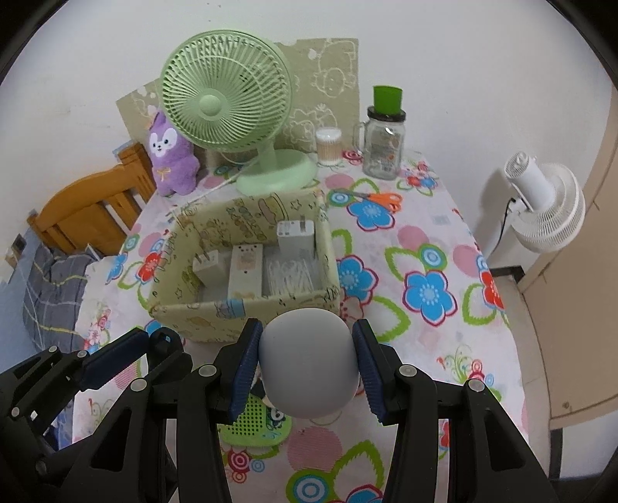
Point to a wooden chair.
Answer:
(88, 208)

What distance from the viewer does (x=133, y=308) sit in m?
0.321

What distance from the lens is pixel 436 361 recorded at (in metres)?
0.235

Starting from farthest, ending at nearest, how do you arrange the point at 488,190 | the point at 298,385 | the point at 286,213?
the point at 488,190 → the point at 286,213 → the point at 298,385

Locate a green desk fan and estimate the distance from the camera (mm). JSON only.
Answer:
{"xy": [226, 104], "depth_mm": 253}

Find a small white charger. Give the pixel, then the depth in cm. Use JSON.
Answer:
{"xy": [206, 271], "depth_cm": 29.2}

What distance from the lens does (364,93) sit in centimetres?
41.5

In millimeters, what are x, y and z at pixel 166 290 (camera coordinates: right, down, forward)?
(-159, 29, 235)

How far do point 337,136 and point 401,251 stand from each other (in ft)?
0.902

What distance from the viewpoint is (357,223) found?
375mm

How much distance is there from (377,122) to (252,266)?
0.325 m

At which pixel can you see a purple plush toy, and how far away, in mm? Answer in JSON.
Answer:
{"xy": [169, 159], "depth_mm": 425}

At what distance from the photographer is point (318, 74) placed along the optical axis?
0.383m

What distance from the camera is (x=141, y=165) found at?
481 mm

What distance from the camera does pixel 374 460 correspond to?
0.589 ft

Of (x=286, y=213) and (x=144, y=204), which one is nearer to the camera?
(x=286, y=213)

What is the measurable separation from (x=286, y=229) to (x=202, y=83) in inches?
9.28

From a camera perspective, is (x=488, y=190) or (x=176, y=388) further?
(x=488, y=190)

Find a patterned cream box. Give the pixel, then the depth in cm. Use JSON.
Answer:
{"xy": [216, 313], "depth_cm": 20.0}

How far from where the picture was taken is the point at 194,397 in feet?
0.201

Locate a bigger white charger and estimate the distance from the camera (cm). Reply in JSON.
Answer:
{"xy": [295, 233], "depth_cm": 29.0}

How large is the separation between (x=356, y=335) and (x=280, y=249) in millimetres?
220

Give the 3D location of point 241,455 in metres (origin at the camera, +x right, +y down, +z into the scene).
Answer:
(-0.073, 0.210, 0.194)
